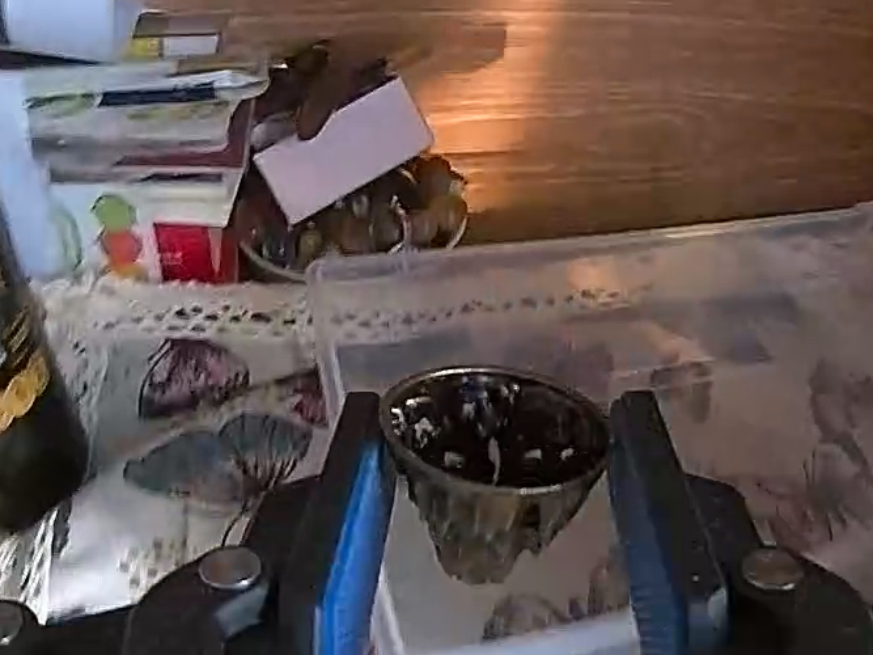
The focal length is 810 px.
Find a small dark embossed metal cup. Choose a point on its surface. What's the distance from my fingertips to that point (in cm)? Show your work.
Where the fingertips would meet: at (503, 426), depth ≈ 13.1 cm
Small dark embossed metal cup: at (500, 457), depth ≈ 12.0 cm
Forward = object depth − fingertip depth = 12.0 − 13.1 = -1.1 cm
Right of the fingertips ≈ 0.0 cm
Down from the fingertips ≈ 0.2 cm
Distance = √(forward² + right² + down²) = √((-1.1)² + 0.0² + 0.2²) = 1.1 cm
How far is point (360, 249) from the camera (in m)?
0.334
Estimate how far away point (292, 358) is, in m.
0.316
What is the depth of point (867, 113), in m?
0.473
